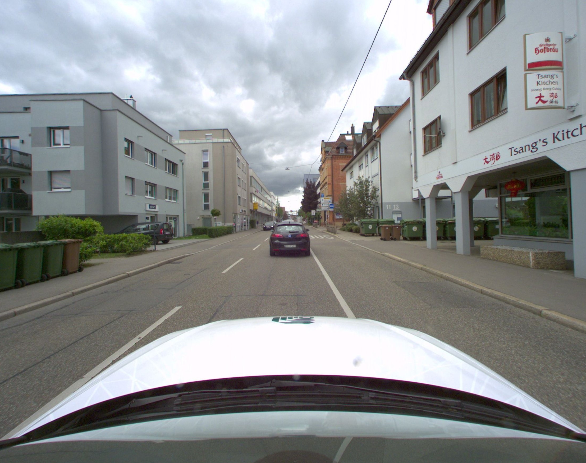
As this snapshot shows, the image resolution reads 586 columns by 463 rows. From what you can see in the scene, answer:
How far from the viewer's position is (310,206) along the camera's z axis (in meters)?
69.5

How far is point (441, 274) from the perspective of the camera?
6871mm

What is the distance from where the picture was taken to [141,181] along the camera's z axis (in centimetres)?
2025

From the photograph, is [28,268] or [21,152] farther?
[21,152]

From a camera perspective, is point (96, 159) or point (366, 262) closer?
point (366, 262)

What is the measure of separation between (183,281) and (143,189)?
1714 cm

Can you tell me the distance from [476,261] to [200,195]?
31.1 m

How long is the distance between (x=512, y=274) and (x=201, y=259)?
10.4 m

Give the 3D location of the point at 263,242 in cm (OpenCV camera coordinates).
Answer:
(-201, 73, 1771)

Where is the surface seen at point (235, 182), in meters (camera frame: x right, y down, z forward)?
(-7.88, -6.66, 34.55)

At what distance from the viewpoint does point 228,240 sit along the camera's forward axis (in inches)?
833

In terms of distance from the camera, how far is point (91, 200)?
16544 millimetres

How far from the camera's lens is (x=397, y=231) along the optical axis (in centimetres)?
1757

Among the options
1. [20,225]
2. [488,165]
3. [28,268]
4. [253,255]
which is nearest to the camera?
[28,268]

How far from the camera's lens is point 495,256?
8.36 m

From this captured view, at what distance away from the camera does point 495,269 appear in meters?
7.04

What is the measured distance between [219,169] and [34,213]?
18.9 metres

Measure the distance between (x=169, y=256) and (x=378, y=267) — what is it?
345 inches

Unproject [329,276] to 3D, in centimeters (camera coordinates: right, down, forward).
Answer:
(97, 117, 688)

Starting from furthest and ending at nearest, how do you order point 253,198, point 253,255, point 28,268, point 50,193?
point 253,198 → point 50,193 → point 253,255 → point 28,268

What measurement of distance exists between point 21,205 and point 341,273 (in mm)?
21656

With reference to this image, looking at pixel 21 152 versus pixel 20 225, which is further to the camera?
pixel 20 225

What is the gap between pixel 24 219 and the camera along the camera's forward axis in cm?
1746
